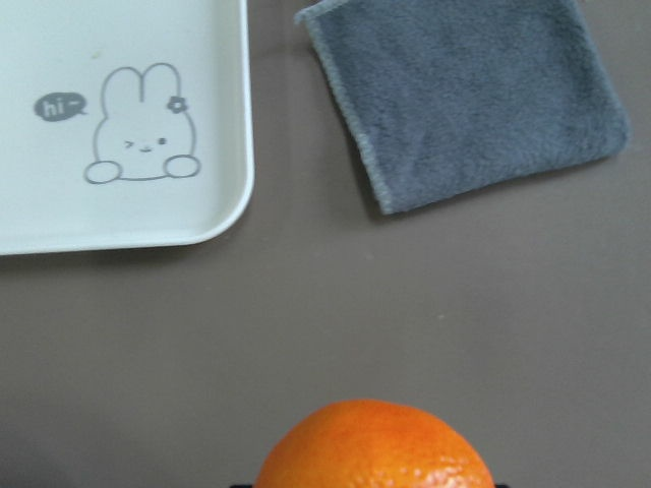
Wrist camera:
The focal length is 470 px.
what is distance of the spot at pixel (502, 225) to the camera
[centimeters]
~22.9 centimeters

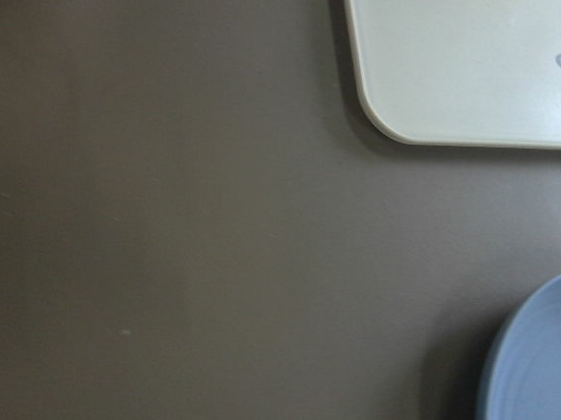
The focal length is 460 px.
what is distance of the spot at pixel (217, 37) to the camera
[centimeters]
~27.9 centimeters

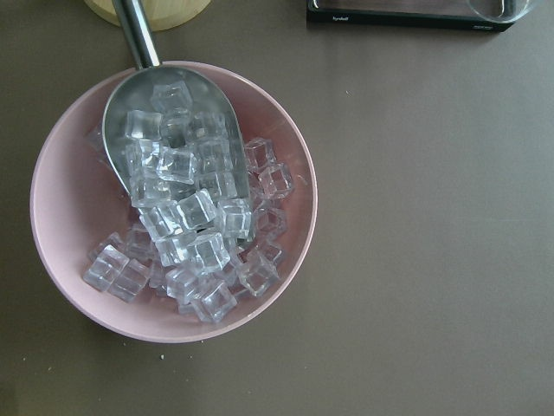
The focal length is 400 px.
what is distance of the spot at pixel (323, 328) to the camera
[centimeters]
~37.0 centimeters

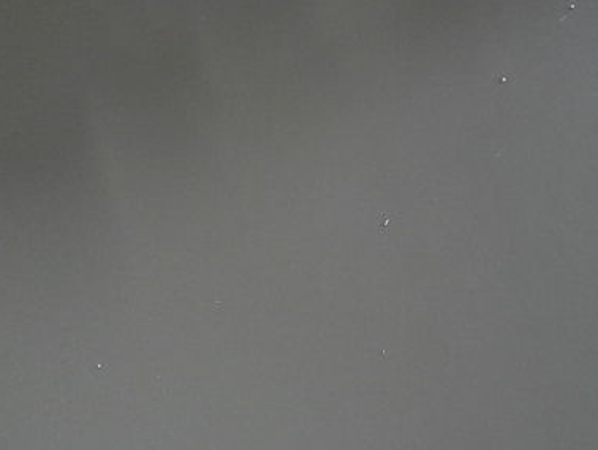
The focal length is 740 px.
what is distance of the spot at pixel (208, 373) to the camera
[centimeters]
~37.7 centimeters

